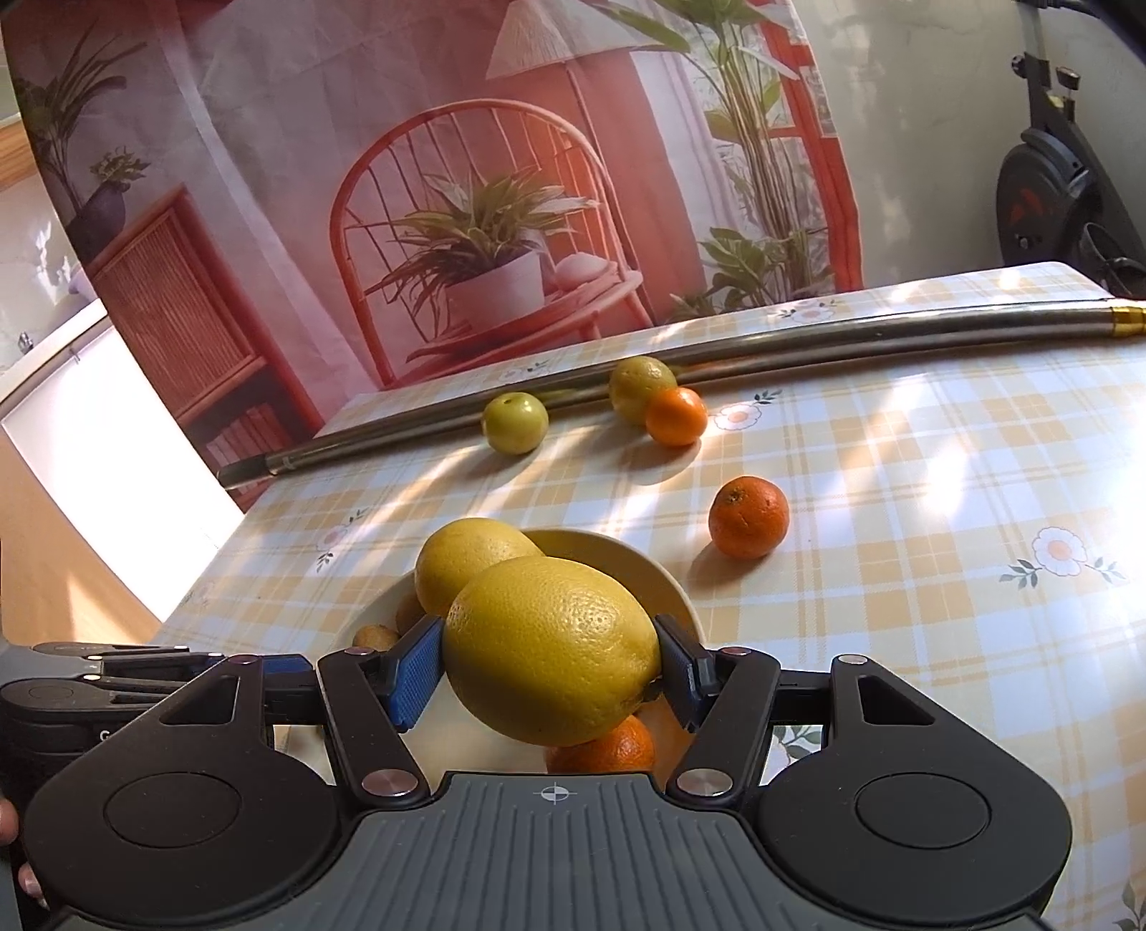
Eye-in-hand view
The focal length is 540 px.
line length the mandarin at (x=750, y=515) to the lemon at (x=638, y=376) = 0.14 metres
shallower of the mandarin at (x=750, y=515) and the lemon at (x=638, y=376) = The mandarin
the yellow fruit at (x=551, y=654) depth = 0.12 metres
